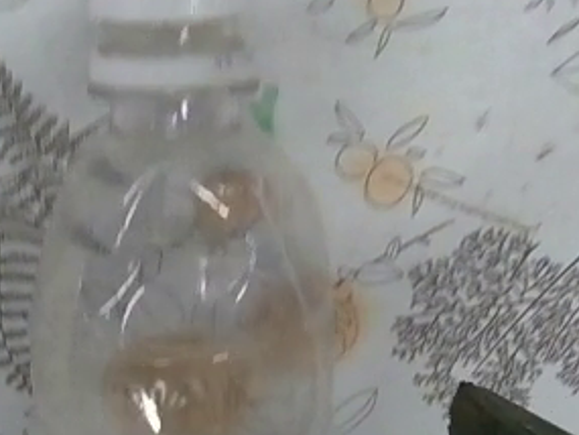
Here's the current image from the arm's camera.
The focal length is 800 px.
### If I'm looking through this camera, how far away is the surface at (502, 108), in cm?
19.7

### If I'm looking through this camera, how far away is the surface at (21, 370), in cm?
20.3

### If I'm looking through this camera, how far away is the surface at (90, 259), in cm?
19.2

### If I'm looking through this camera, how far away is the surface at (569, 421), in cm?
22.9

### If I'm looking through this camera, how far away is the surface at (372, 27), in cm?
18.8

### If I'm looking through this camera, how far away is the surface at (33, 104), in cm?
18.3

